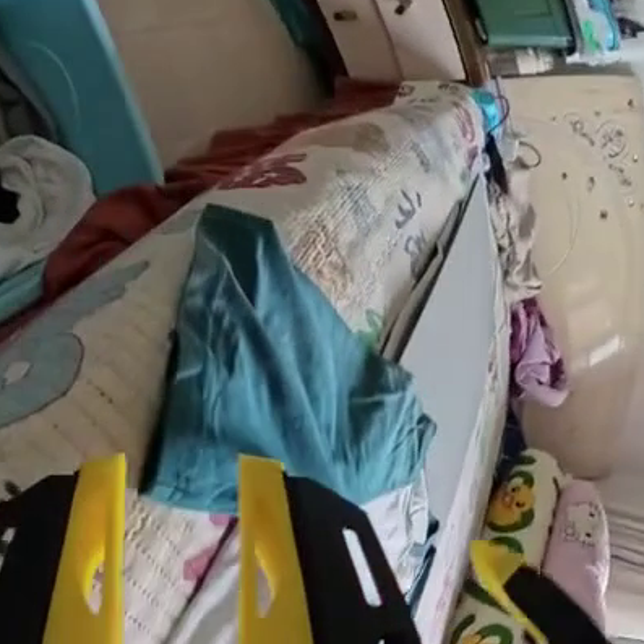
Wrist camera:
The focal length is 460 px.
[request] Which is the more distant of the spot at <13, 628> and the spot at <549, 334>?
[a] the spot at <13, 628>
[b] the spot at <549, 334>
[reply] [b]
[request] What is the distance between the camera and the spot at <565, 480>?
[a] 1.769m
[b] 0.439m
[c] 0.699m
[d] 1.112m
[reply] [a]
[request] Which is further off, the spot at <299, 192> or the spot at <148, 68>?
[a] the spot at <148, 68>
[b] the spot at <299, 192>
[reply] [a]
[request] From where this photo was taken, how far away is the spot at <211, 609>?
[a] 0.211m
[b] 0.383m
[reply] [a]
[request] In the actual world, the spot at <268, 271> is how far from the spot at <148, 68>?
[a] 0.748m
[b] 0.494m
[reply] [a]
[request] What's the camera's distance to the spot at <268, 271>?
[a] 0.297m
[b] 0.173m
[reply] [a]
